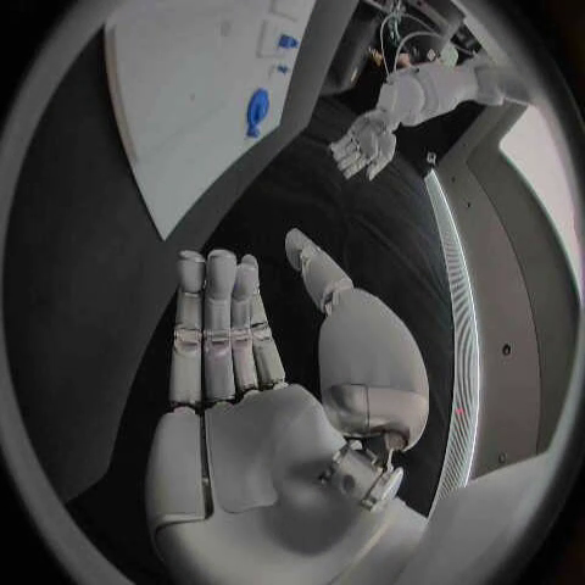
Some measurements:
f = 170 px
In this image, is point 224,187 over 0.1 m away from the camera?
a) Yes b) No
Answer:
a
depth of point 198,127
a) 0.29 m b) 0.57 m c) 0.15 m
Answer:
c
For this photo, is point 168,215 or point 172,284 closer to the camera?
a) point 172,284 b) point 168,215
Answer:
b
Determine whether point 217,198 is positioned at a distance of less than 0.46 m from the camera.
a) No b) Yes
Answer:
b
delta depth point 162,218 vs point 154,200?
a) 0.19 m b) 0.10 m c) 0.03 m d) 0.06 m
Answer:
c
Could you tell me how far apart point 224,187 and point 172,284 really are?
a) 0.19 m b) 0.09 m
Answer:
a
I'm wondering how far point 162,218 is from point 198,127.
a) 0.24 m b) 0.11 m c) 0.16 m d) 0.07 m
Answer:
b
I want to know how far point 217,198 is from point 154,200.
a) 0.17 m b) 0.33 m
Answer:
a
